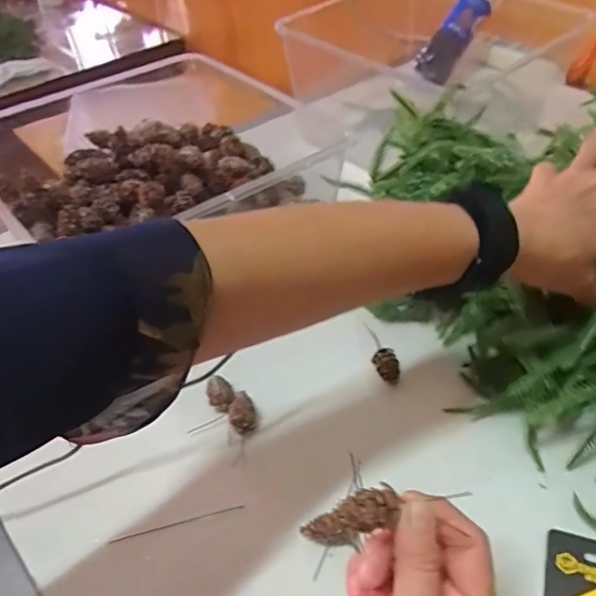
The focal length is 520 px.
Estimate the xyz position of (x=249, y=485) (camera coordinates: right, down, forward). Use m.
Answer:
(-0.038, 0.148, 0.396)

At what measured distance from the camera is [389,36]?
3.034 ft

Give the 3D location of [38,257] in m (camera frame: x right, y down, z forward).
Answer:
(-0.103, -0.015, 0.213)

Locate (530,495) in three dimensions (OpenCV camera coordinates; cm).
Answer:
(17.8, 15.2, 38.1)

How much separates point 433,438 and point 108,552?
26.7 centimetres

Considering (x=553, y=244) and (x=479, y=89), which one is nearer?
(x=553, y=244)

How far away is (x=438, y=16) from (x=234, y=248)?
0.847 meters

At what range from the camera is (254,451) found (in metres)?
0.420

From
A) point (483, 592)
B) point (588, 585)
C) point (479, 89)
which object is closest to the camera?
point (483, 592)

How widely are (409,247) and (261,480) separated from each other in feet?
0.740

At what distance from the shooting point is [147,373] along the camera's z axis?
23.9 centimetres

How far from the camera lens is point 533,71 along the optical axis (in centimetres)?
86.0

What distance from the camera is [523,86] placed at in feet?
2.866

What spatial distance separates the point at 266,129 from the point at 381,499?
738 mm

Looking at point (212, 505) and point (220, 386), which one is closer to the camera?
point (212, 505)

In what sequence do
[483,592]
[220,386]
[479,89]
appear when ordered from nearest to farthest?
[483,592], [220,386], [479,89]

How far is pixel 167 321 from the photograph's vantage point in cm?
23.2

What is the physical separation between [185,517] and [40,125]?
1.503 meters

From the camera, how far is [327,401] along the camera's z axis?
45.7 cm

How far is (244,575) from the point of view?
0.349m

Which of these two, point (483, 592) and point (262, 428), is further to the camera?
point (262, 428)

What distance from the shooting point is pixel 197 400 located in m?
0.442

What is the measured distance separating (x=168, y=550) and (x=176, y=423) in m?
0.104
